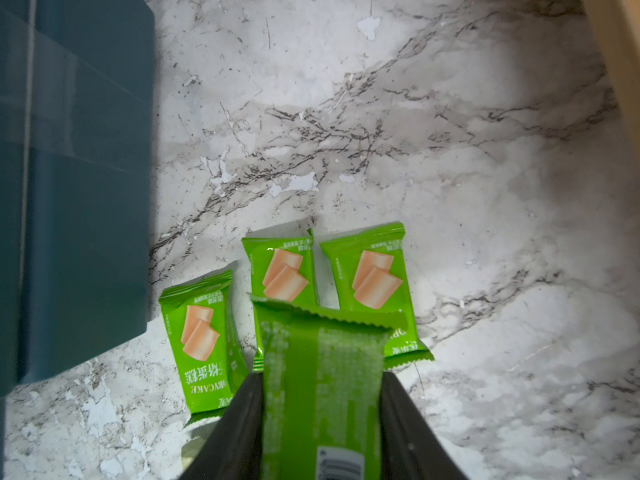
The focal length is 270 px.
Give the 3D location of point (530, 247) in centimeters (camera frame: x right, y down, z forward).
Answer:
(13.2, 0.5, 17.2)

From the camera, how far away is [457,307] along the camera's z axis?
0.174 m

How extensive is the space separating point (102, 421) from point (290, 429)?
0.628ft

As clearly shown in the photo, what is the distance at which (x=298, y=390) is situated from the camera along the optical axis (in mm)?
79

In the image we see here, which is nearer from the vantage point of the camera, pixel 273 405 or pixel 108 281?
pixel 273 405

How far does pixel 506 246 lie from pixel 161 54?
0.263 meters

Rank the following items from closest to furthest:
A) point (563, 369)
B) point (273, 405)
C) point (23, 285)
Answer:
point (273, 405), point (23, 285), point (563, 369)

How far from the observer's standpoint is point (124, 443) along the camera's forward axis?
0.183 m

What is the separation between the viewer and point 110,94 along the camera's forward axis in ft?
0.465

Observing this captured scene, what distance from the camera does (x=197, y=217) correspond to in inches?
7.23

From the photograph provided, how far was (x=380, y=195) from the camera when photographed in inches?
7.00

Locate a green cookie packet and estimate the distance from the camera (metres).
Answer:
[317, 353], 0.082 metres

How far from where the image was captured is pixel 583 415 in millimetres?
168

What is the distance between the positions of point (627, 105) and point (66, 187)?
0.238 metres

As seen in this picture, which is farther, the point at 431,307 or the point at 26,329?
the point at 431,307

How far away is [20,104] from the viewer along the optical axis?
0.099 meters

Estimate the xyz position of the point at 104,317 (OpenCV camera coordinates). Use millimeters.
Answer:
(-115, 39, 140)

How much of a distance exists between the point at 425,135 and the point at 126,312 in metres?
0.211
